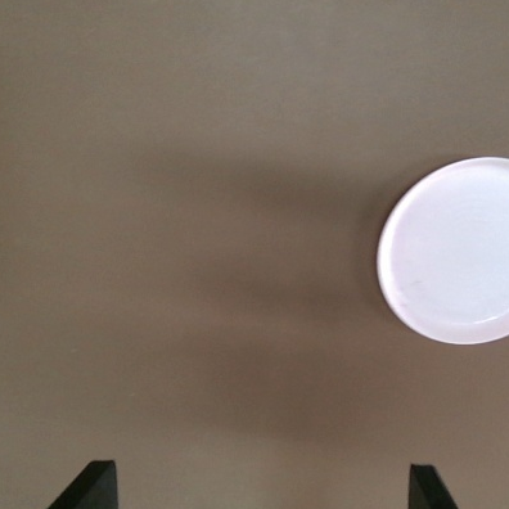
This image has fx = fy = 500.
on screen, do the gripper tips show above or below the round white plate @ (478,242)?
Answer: below
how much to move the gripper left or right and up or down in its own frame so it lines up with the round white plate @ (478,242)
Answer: right 188 mm, then up 73 mm
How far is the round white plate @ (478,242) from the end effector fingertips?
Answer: 386 mm
